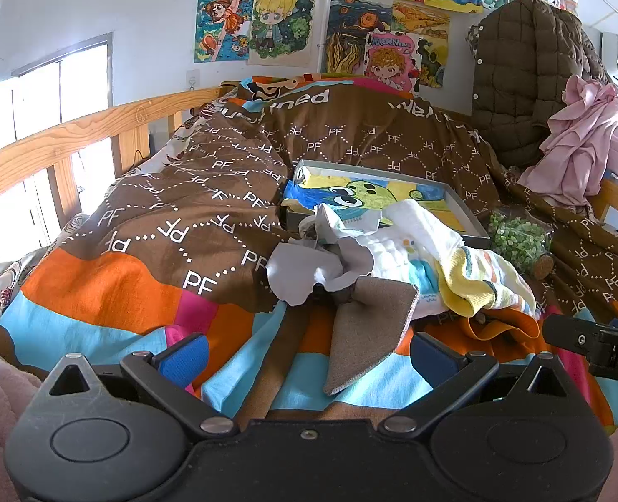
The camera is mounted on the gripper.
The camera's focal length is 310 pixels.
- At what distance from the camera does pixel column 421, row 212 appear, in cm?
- I'd estimate 35.3 cm.
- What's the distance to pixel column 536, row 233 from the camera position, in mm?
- About 470 mm.
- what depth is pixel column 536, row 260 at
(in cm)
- About 42.6 cm.
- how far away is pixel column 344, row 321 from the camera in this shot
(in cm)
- 29.2 cm.
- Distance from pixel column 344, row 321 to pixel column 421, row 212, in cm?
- My estimate is 16.3 cm.
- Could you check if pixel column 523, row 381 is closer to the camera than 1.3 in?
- nope
